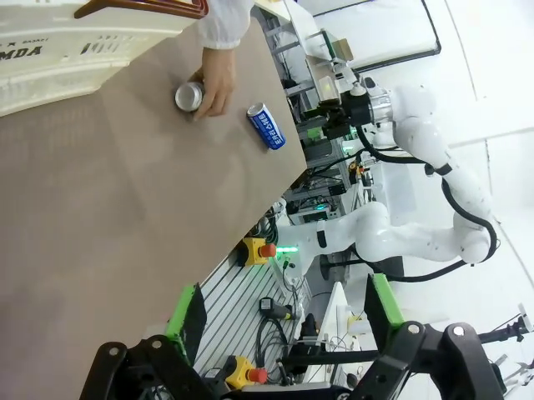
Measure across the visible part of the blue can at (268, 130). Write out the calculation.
True size ≈ 13.5 cm
Edge pixels: (252, 105), (279, 147)
Apparent size = √((279 − 252)² + (147 − 105)²) = 50 px
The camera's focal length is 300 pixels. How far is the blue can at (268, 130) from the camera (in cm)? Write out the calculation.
Distance from the camera = focal length × true size ÷ apparent size = 300 × 13.5 ÷ 50 = 81.0 cm
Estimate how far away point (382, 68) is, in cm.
356.4
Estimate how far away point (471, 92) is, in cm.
320.5
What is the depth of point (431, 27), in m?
3.079
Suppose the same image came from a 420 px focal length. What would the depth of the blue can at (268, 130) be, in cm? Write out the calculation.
Distance from the camera = focal length × true size ÷ apparent size = 420 × 13.5 ÷ 50 = 113.4 cm
